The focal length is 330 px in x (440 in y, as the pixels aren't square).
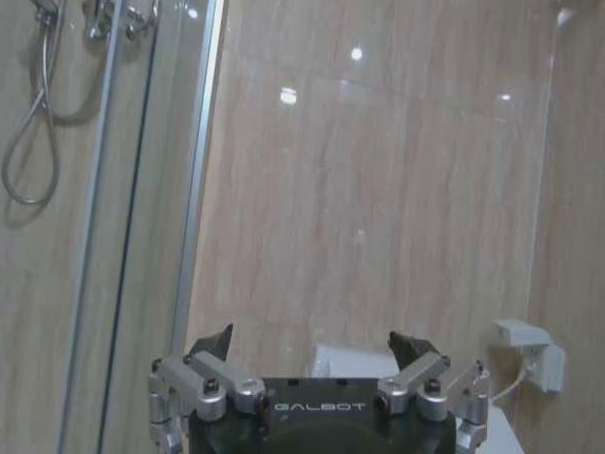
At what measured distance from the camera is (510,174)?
1042 mm

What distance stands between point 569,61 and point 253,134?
3.170 feet

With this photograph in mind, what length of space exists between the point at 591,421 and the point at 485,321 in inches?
11.45

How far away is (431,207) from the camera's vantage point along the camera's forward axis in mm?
1018

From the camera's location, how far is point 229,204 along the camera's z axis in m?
0.975

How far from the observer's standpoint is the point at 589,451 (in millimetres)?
791

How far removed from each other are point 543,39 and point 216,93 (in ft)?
3.388

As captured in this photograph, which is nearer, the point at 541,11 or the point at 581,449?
the point at 581,449

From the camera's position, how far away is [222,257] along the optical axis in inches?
37.97

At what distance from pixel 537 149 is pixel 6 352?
1605mm

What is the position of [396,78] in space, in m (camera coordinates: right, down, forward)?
(0.287, -0.340, 1.020)

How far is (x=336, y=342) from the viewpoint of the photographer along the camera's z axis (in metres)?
0.972

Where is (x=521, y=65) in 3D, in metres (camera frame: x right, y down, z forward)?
(0.692, -0.382, 1.049)

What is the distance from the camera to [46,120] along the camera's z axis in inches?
35.83

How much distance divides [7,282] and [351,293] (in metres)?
0.944

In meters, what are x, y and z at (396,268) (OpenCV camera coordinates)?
(0.283, 0.095, 0.999)

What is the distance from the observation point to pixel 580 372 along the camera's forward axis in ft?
2.746

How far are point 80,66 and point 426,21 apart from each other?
102.0 cm

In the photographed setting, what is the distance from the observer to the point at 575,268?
89.1 cm
